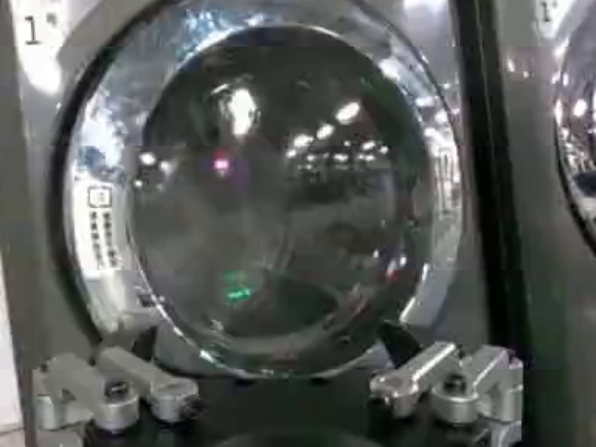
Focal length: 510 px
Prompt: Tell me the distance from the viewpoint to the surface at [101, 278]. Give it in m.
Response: 0.559 metres.

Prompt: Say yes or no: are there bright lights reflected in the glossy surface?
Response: Yes

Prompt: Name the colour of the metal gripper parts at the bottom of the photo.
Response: Silver

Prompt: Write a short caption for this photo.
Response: Gripper facing a round, glossy machine door

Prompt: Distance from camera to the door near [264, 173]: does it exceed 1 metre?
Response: No.

